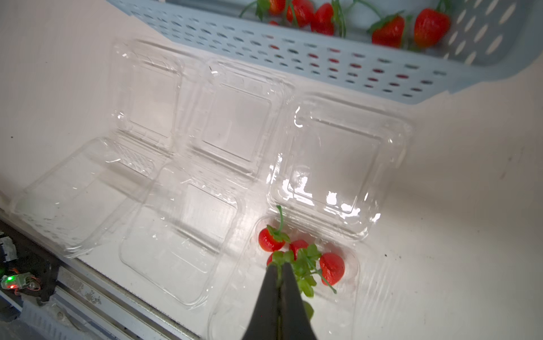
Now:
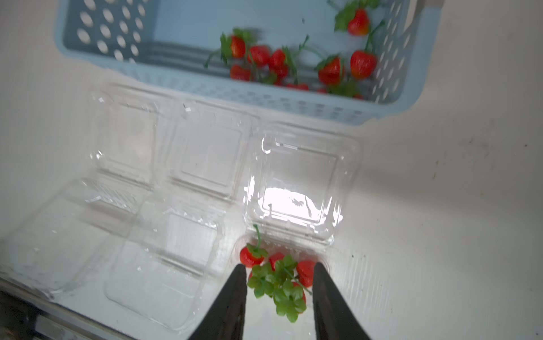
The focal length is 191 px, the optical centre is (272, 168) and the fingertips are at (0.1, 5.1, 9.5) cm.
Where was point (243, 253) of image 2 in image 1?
[262, 234]
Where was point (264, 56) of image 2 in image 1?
[308, 12]
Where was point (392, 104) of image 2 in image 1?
[491, 67]
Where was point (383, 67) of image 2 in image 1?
[465, 28]
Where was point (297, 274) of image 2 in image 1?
[320, 267]
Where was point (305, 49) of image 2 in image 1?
[360, 3]
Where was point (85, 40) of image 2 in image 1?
out of view
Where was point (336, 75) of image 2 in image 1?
[396, 38]
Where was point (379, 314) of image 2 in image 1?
[410, 322]
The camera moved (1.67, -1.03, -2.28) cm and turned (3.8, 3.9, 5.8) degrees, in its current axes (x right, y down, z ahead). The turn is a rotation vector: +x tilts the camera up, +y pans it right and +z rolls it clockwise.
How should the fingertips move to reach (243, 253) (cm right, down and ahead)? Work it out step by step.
In image 1: (262, 234)
Lens distortion: small
With the camera's turn undone = (262, 234) rotated by (-3.8, -3.9, -5.8) degrees = (256, 250)
Parallax in x = 256 - 243 = 13 px
Pixels from centre = 256 - 272 = -16 px
Depth = (focal length * move right - pixels from centre * move ahead) / parallax = (191 * 1.67 - (-16) * (-2.28)) / 13 = (318.97 - 36.48) / 13 = 282.49 / 13 = 21.7 cm
Right of the camera ~ -3.4 cm
Down from the camera ~ 9.0 cm
From the fingertips = (right, down, depth) - fingertips = (-3.4, 9.0, 21.7) - (0.1, 5.1, 9.5) = (-3.5, 3.9, 12.2) cm
Between the fingers? no
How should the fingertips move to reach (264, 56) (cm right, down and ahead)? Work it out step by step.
In image 1: (308, 12)
Lens distortion: small
With the camera's turn undone = (308, 12) rotated by (-3.8, -3.9, -5.8) degrees = (279, 31)
Parallax in y = 31 - 56 = -25 px
Pixels from centre = 31 - 168 = -137 px
Depth = (focal length * move down - pixels from centre * move ahead) / parallax = (191 * (-1.03) - (-137) * (-2.28)) / (-25) = (-196.73 - 312.36) / (-25) = -509.09 / (-25) = 20.4 cm
Right of the camera ~ -0.9 cm
Down from the camera ~ -11.1 cm
From the fingertips = (right, down, depth) - fingertips = (-0.9, -11.1, 20.4) - (0.1, 5.1, 9.5) = (-1.0, -16.2, 10.9) cm
Between the fingers? no
